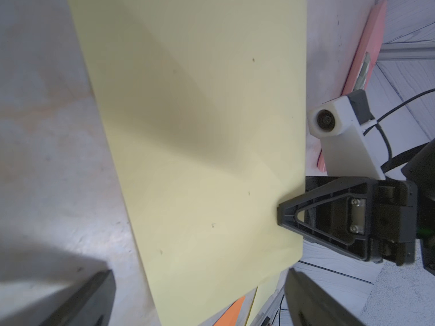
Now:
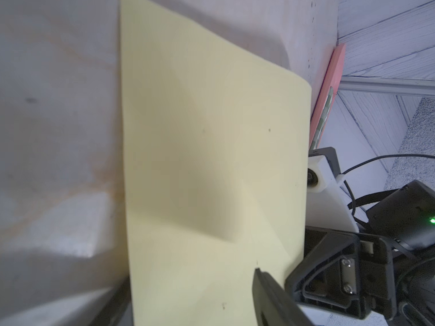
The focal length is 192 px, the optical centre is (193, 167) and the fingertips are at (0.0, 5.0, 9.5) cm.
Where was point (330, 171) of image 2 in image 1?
[352, 112]
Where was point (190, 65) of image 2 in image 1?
out of view
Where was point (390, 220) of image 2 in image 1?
[430, 170]
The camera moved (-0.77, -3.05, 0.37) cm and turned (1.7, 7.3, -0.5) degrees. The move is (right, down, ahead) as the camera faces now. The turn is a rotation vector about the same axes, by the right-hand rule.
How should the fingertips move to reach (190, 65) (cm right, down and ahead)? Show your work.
Same point in image 1: out of view, so can't triangulate
Depth ≈ 7.7 cm
Right of the camera ≈ -0.1 cm
Down from the camera ≈ -3.8 cm
From the fingertips = (right, down, depth) − fingertips = (-0.1, -3.8, 7.7) − (0.0, 5.0, 9.5) = (-0.1, -8.8, -1.8) cm
Would closing now pinch that exact spot? no
